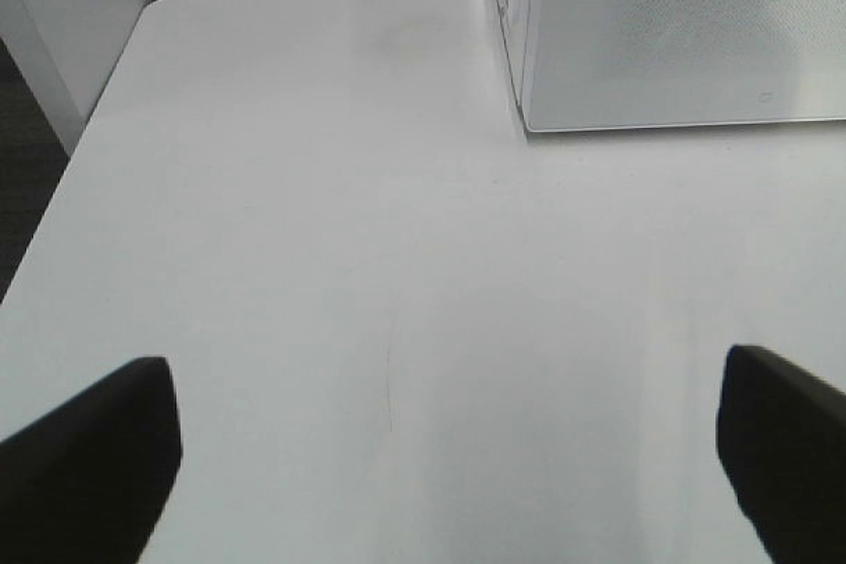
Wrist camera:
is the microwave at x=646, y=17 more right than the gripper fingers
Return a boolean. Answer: true
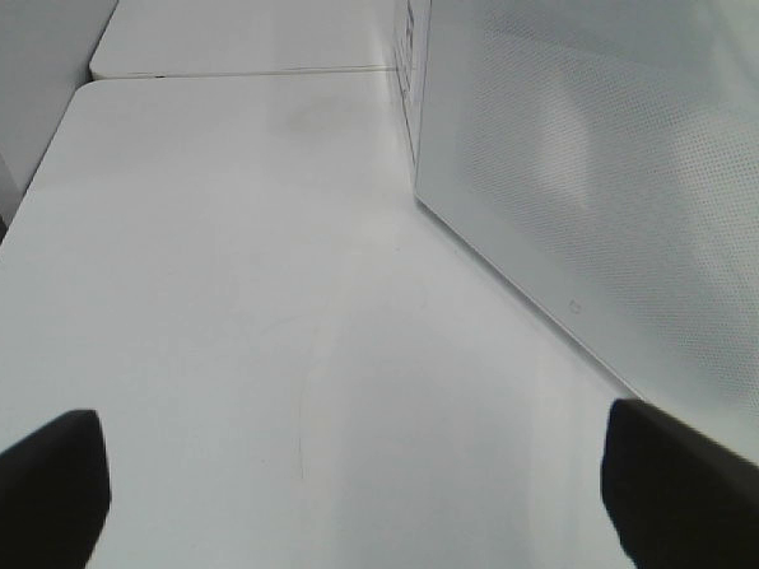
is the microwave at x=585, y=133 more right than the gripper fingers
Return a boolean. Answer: true
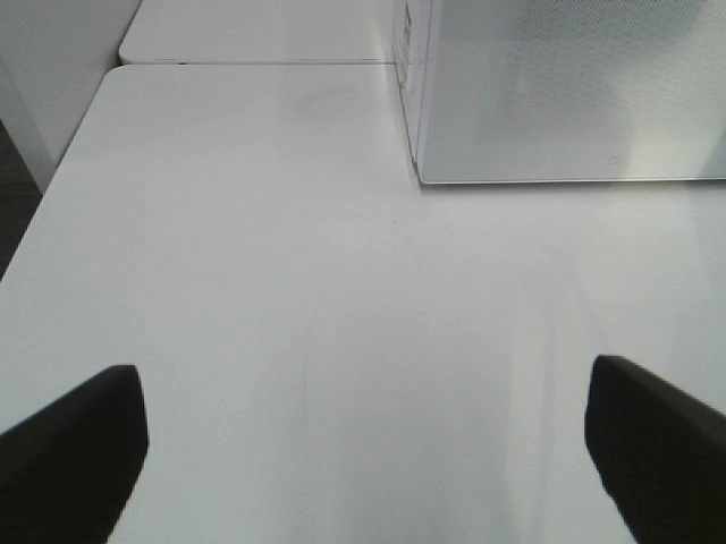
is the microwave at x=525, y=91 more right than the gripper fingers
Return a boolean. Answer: true
